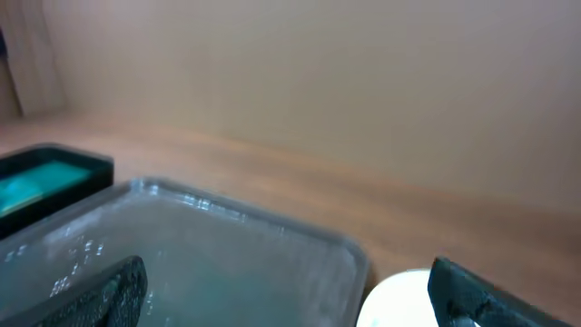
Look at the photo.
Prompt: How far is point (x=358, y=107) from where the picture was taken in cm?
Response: Approx. 58.1 cm

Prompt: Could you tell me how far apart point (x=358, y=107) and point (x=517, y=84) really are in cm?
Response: Approx. 25.9 cm

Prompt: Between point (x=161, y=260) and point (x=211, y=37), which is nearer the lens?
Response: Point (x=161, y=260)

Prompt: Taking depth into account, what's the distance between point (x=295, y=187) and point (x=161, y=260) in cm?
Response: Approx. 26.1 cm

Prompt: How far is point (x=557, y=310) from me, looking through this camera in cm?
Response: Approx. 32.9 cm

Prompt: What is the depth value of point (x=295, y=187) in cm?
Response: Approx. 54.1 cm

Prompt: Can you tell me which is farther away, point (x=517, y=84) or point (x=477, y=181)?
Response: Point (x=477, y=181)

